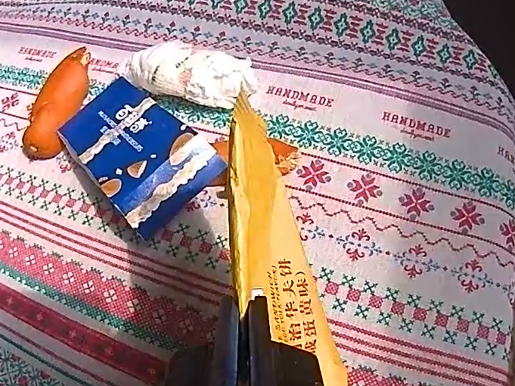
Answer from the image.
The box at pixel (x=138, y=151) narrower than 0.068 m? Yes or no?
yes
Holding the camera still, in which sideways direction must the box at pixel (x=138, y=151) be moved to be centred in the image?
right
